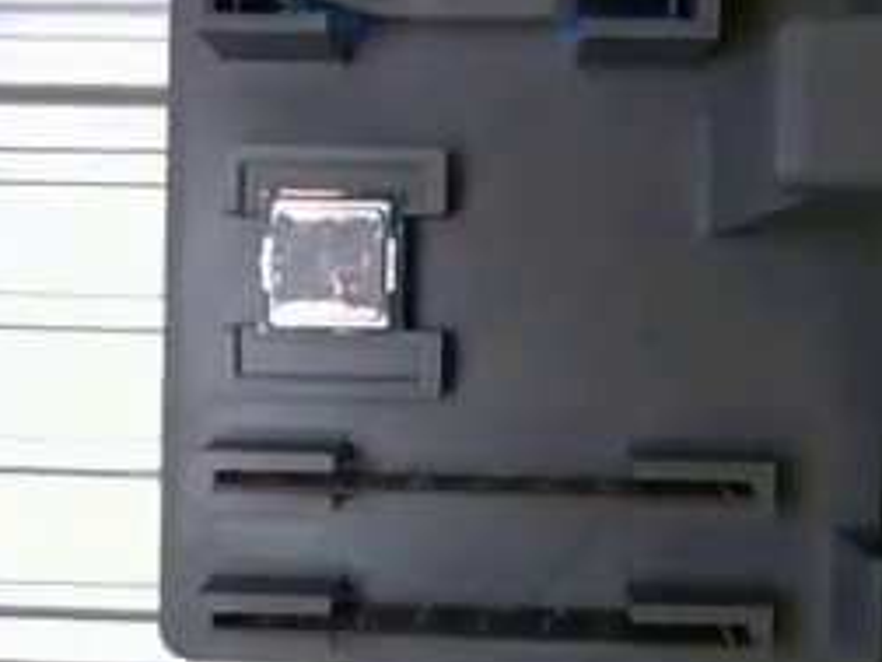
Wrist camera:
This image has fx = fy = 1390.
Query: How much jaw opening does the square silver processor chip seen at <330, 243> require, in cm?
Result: 3.5cm
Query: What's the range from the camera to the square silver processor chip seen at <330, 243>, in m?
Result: 0.353m
